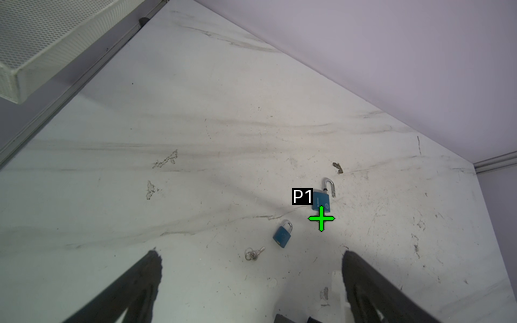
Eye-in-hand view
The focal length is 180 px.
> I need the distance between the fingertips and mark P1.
~31.0 centimetres
